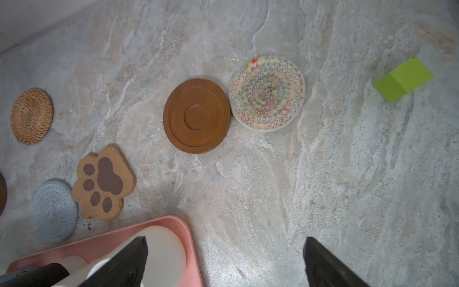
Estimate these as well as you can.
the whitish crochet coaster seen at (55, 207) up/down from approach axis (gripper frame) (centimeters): down: 13
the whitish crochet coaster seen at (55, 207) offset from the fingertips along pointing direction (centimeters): 17
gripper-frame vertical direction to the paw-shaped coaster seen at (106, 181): down
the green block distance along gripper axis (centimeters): 14
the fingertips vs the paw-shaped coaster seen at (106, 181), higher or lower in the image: lower
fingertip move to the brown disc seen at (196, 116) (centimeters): left: 4, up: 2, forward: 19
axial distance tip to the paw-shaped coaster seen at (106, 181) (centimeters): 17
